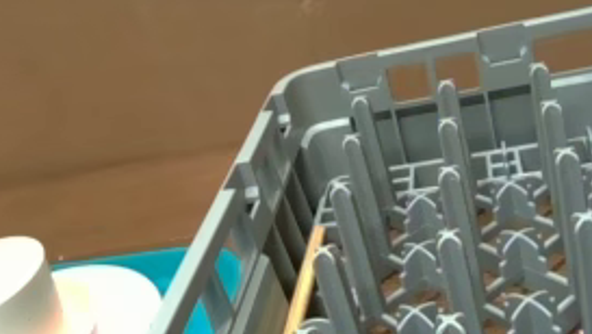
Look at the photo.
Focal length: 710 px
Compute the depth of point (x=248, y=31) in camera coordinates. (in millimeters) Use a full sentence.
From the lens, point (x=248, y=31) is about 609 mm away.
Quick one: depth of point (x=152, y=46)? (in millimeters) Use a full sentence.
Measured from the camera, point (x=152, y=46) is 633 mm away.
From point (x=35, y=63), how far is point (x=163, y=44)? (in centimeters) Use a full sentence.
Point (x=163, y=44) lies at a distance from point (x=35, y=63) of about 13.5 cm.
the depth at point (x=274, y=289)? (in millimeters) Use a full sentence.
Point (x=274, y=289) sits 374 mm from the camera.
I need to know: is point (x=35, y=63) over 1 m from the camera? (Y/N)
N
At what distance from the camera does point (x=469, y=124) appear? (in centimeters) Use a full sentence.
Looking through the camera, point (x=469, y=124) is about 47.8 cm away.
